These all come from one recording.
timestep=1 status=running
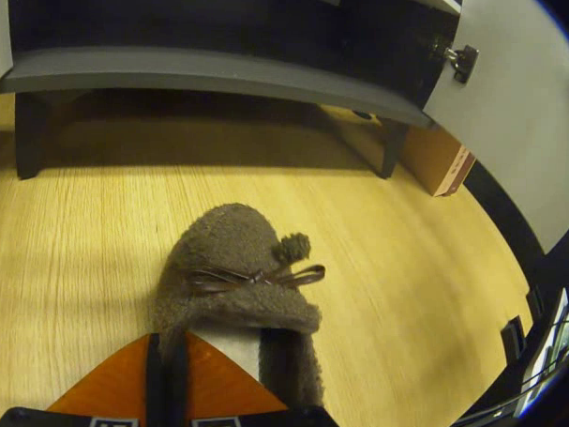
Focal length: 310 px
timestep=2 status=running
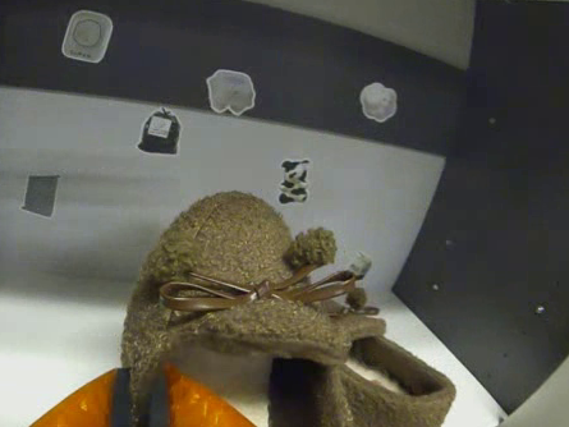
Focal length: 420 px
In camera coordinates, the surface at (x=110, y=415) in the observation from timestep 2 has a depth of 3.5 in.
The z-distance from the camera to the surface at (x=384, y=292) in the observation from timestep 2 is 22.3 in.
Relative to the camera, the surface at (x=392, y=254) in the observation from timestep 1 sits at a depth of 13.3 in.
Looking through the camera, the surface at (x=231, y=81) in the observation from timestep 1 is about 8.9 in away.
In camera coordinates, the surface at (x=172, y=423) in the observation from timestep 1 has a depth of 2.3 in.
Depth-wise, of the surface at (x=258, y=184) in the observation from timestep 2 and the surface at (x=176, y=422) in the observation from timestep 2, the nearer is the surface at (x=176, y=422) in the observation from timestep 2.
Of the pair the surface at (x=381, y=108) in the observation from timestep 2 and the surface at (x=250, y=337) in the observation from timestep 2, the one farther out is the surface at (x=381, y=108) in the observation from timestep 2.
